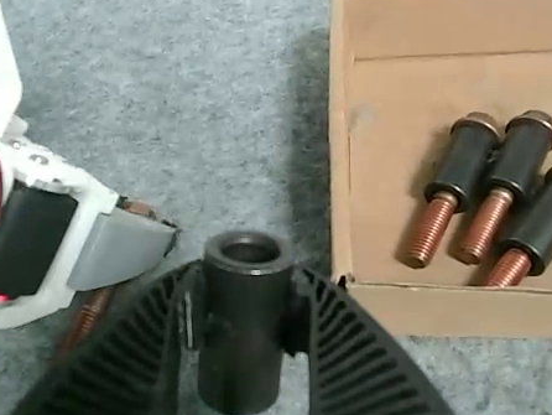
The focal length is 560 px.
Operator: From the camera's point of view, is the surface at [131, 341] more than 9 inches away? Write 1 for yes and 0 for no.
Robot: 0
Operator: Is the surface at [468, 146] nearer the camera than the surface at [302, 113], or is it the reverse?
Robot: the surface at [468, 146]
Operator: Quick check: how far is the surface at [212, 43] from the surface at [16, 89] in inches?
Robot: 7.3 inches
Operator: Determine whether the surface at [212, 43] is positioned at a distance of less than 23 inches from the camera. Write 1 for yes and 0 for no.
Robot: 1
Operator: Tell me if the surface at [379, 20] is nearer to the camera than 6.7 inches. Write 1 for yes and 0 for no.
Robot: 0
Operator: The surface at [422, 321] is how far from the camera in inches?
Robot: 7.4 inches
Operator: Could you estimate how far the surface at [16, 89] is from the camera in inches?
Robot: 5.6 inches
